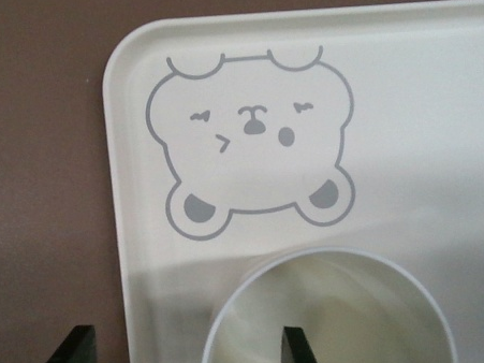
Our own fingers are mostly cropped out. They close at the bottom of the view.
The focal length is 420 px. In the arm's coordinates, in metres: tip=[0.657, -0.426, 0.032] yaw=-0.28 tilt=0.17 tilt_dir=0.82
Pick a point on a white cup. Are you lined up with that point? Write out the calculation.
White cup: at (376, 329)
Going straight down, the gripper lands at: (186, 335)
Gap right in the picture ≈ 0.081 m
Gap up in the picture ≈ 0.007 m
Picture right, in the arm's axes = (cos(yaw), sin(yaw)) = (cos(-0.28), sin(-0.28)) = (0.961, -0.276)
Picture up, in the arm's axes = (-sin(yaw), cos(yaw)) = (0.276, 0.961)
Move = gap right * picture right + gap up * picture up = 0.081 * (0.961, -0.276) + 0.007 * (0.276, 0.961) = (0.080, -0.016) m
Target = tip + move = (0.657, -0.426) + (0.080, -0.016) = (0.737, -0.442) m
Distance to move = sqrt(0.080^2 + (-0.016)^2) = 0.082 m
Lined up (within 0.02 m)? 0.082 >= 0.02, so no
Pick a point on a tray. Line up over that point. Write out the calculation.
Tray: at (385, 131)
Going straight down, the gripper lands at: (186, 335)
Gap right in the picture ≈ 0.102 m
Gap up in the picture ≈ 0.098 m
Picture right, in the arm's axes = (cos(yaw), sin(yaw)) = (cos(-0.28), sin(-0.28)) = (0.961, -0.276)
Picture up, in the arm's axes = (-sin(yaw), cos(yaw)) = (0.276, 0.961)
Move = gap right * picture right + gap up * picture up = 0.102 * (0.961, -0.276) + 0.098 * (0.276, 0.961) = (0.125, 0.066) m
Target = tip + move = (0.657, -0.426) + (0.125, 0.066) = (0.782, -0.360) m
Distance to move = sqrt(0.125^2 + 0.066^2) = 0.141 m
Lined up before the move (within 0.02 m)? 0.141 >= 0.02, so no
